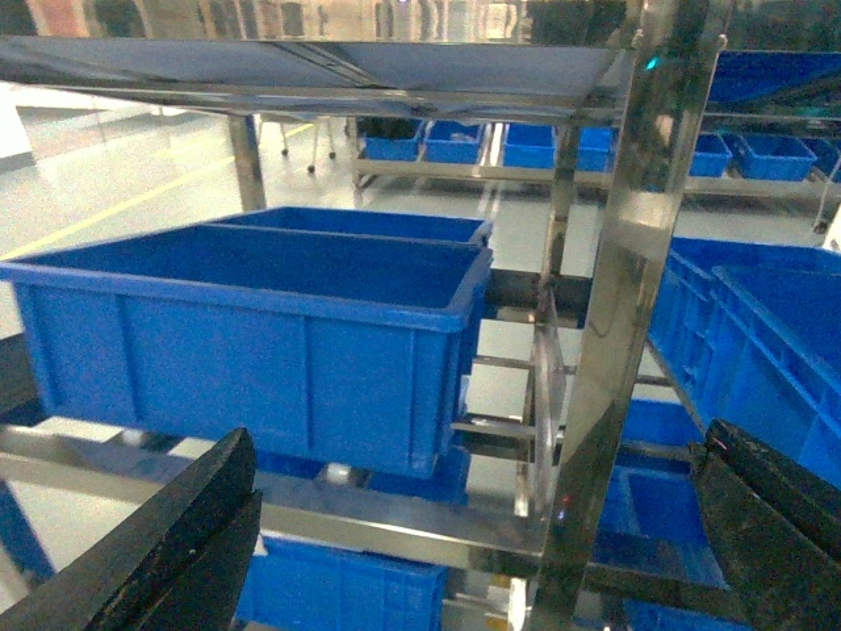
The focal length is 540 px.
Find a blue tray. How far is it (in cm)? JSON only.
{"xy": [319, 341], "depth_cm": 47.7}
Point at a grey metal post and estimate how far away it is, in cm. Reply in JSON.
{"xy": [678, 40], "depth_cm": 24.5}
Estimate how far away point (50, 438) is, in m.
0.561
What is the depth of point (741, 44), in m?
0.247
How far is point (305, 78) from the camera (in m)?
0.483
